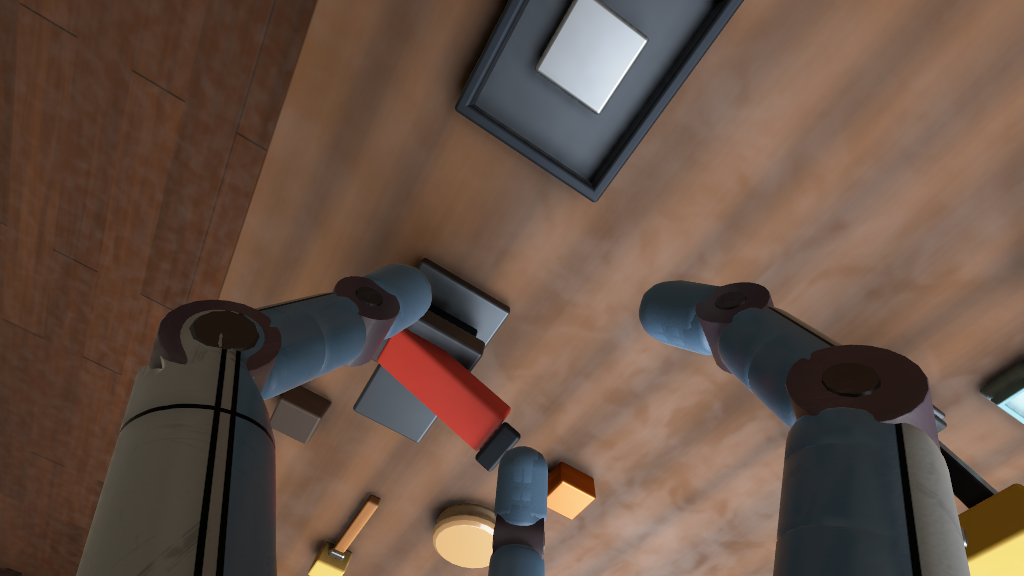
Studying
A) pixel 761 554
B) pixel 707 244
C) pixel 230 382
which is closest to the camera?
pixel 230 382

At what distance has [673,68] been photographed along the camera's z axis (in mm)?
181

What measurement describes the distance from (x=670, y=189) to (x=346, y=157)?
0.561ft

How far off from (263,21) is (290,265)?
38.80 inches

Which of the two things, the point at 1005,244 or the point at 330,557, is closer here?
the point at 1005,244

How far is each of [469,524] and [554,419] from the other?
0.111 m

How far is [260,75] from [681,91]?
110.4 centimetres

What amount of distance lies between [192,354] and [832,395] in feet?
0.325

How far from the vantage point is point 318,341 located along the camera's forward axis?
8.3 cm

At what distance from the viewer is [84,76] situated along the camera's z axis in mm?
1003

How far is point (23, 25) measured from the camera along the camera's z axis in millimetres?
966

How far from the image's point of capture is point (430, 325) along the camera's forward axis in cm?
19.0

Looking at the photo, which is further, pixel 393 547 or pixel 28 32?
pixel 28 32

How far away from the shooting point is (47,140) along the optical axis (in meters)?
1.078

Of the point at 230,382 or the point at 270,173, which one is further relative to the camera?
the point at 270,173

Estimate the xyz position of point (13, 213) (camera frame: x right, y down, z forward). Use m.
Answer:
(-1.421, -0.212, 1.176)

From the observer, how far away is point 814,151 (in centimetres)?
20.0

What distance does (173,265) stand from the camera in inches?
47.49

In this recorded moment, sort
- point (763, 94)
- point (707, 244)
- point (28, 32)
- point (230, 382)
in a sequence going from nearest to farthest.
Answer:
point (230, 382) → point (763, 94) → point (707, 244) → point (28, 32)

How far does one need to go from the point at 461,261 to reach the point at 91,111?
4.494ft

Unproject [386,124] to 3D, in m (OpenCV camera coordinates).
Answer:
(-0.064, -0.084, 0.211)

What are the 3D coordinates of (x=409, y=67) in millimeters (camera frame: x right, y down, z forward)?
(-49, -106, 199)

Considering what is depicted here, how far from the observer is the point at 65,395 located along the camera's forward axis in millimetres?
1465
